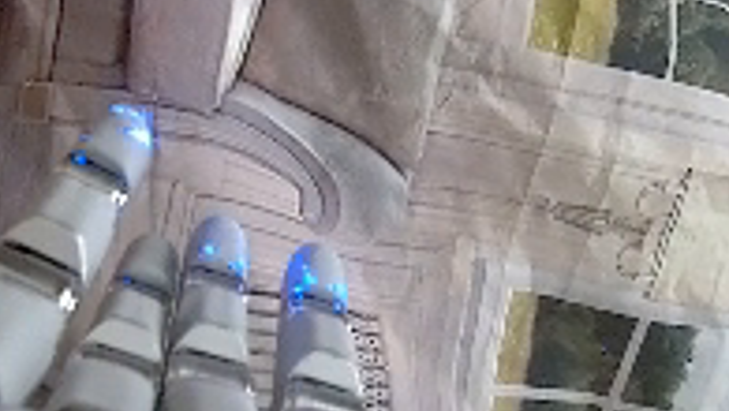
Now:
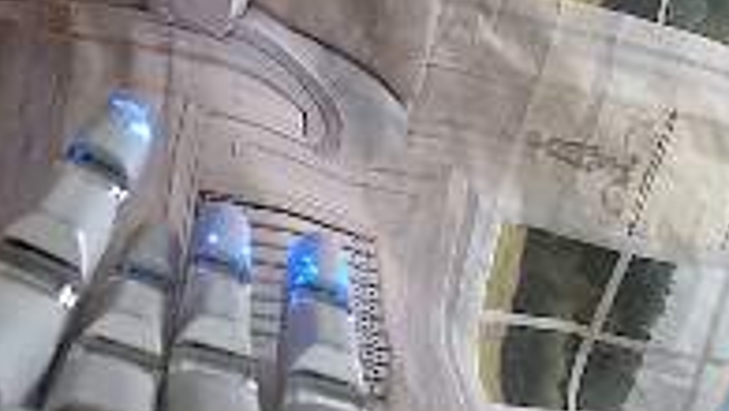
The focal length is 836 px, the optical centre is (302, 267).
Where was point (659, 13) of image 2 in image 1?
[667, 69]
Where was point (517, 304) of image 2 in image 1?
[531, 377]
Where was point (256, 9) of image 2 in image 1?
[245, 83]
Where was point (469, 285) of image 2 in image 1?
[480, 360]
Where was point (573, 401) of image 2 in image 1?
out of view
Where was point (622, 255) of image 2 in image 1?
[640, 321]
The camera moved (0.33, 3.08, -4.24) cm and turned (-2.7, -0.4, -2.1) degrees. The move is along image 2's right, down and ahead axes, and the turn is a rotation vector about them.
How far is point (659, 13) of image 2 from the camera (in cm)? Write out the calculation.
Same point in image 1: (667, 69)
Lens distortion: small, but non-square pixels can throw off triangulation
Depth by eye ≈ 71.2 cm
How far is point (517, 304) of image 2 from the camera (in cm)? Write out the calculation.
Same point in image 1: (531, 377)
Lens distortion: small, but non-square pixels can throw off triangulation
Depth by eye ≈ 79.5 cm
